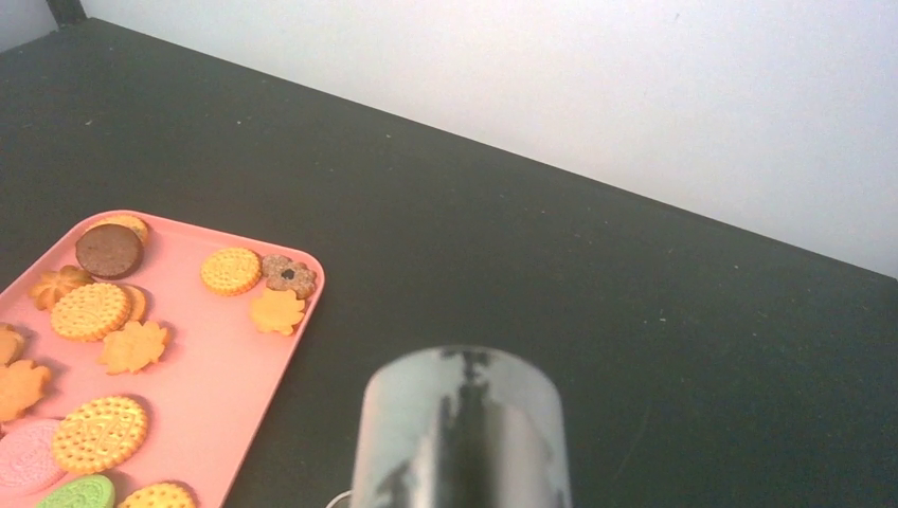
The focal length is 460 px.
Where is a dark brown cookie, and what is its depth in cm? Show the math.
Position in the image: (107, 248)
Edges: (109, 224), (109, 278)
Size in the image = 278 - 224 = 54 px
Real size ≈ 4.4 cm
Distance from the camera = focal length · real size / size in the image = 460 · 4.4 / 54 = 37.5 cm
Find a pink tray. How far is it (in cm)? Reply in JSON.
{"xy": [203, 392], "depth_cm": 31.9}
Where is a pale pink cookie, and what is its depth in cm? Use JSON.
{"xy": [32, 471], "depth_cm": 26.8}
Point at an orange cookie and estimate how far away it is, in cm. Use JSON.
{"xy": [101, 434], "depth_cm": 28.0}
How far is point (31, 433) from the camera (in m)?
0.282
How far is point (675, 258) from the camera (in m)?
0.484
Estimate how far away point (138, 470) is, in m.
0.282
